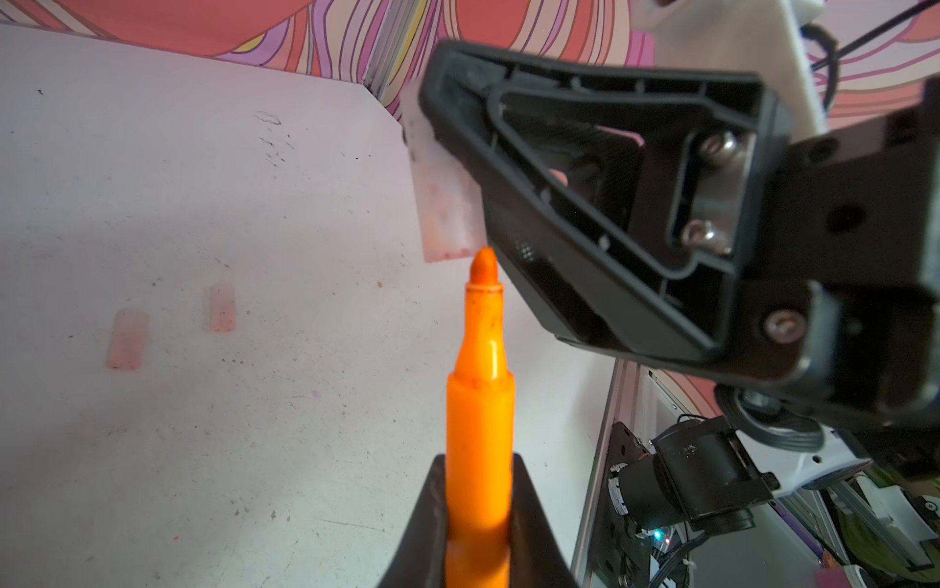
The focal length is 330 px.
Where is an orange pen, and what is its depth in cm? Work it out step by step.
Position in the image: (481, 382)
Edge pixels: (447, 417), (512, 418)
Apparent span = sqrt((512 - 447)^2 + (418 - 417)^2) = 65 px
Real span: about 1.4 cm
Depth = focal length * real span / apparent span = 330 * 1.4 / 65 = 7.1 cm
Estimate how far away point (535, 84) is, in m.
0.073
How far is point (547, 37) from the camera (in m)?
0.548
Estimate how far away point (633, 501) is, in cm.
35.0
